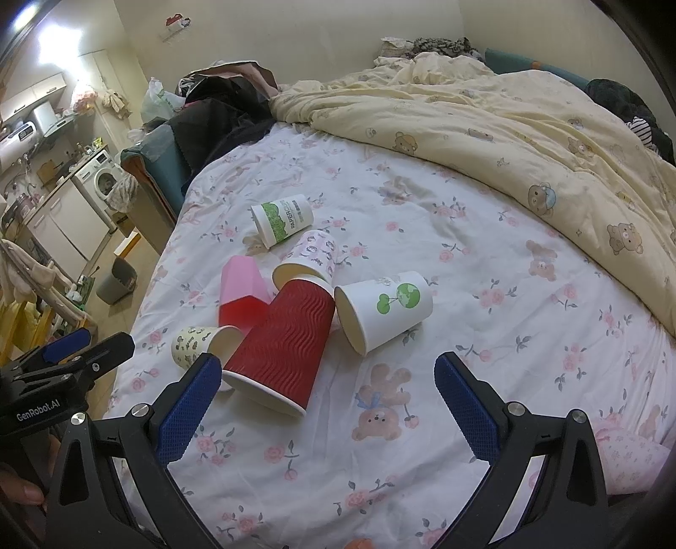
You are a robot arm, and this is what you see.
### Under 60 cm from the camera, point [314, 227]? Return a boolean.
true

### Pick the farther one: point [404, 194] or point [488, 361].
I think point [404, 194].

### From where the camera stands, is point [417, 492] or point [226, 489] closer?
Point [417, 492], I think.

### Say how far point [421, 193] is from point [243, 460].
Looks like 44.1 cm.

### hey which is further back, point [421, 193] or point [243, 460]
Point [421, 193], it's more distant.

